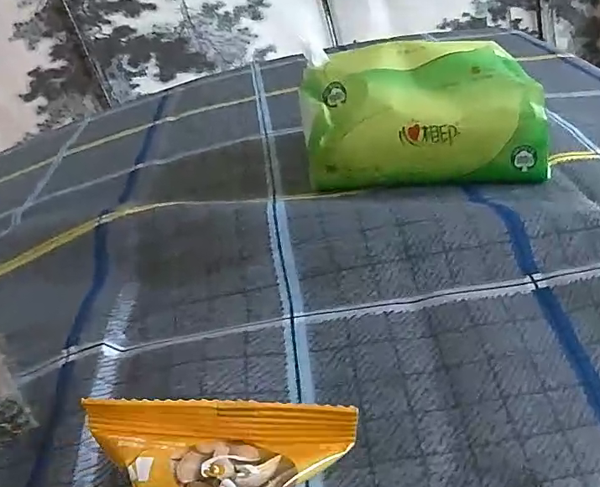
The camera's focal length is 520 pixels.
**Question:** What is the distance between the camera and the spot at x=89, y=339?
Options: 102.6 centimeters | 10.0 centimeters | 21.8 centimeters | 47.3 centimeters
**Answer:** 21.8 centimeters

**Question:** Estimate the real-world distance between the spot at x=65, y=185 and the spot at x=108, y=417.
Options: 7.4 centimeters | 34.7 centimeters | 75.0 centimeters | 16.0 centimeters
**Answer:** 34.7 centimeters

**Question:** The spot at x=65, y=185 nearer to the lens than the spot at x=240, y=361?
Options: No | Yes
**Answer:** No

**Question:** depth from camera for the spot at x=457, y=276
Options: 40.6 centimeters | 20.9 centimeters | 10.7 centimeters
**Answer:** 20.9 centimeters

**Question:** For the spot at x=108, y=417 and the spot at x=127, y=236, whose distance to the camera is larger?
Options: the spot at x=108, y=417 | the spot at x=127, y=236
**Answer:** the spot at x=127, y=236

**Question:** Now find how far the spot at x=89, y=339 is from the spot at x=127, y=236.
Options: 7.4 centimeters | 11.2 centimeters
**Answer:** 7.4 centimeters

